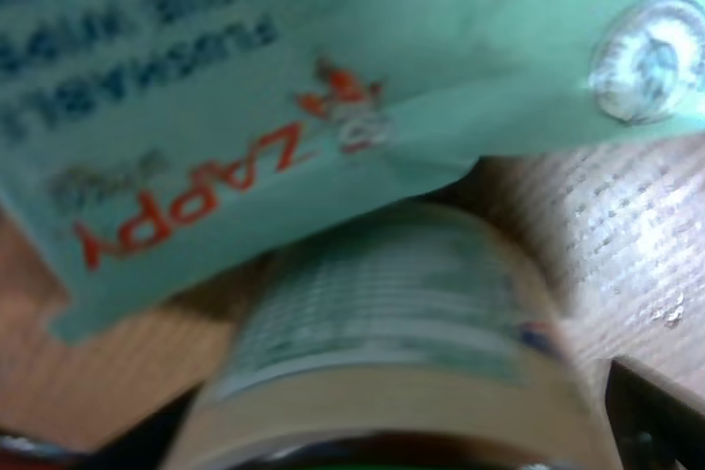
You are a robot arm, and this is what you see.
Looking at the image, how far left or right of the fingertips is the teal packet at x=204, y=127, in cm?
2.6 to the left
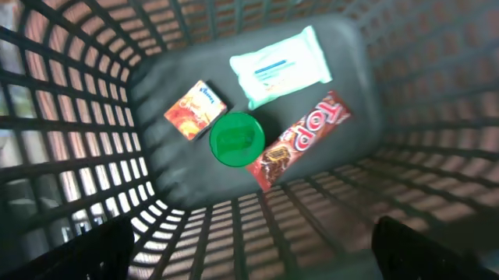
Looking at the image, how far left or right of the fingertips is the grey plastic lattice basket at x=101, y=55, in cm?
17.3 to the left
